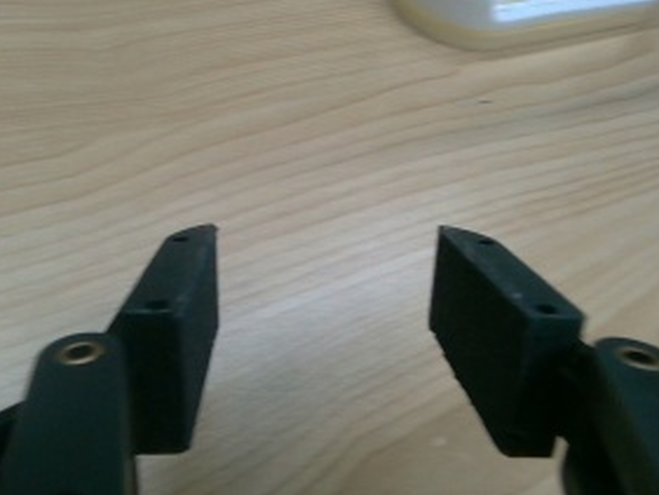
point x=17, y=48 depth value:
16.9 cm
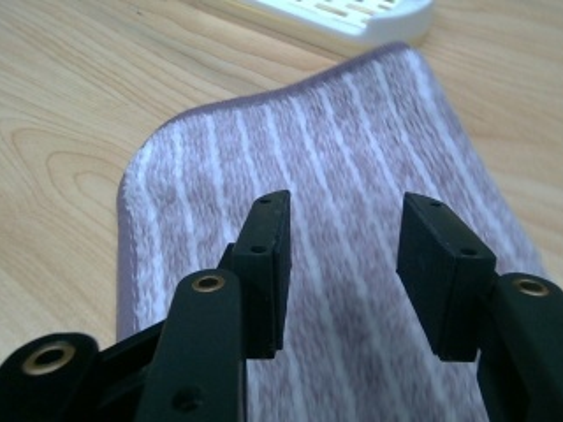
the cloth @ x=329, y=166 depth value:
17.3 cm
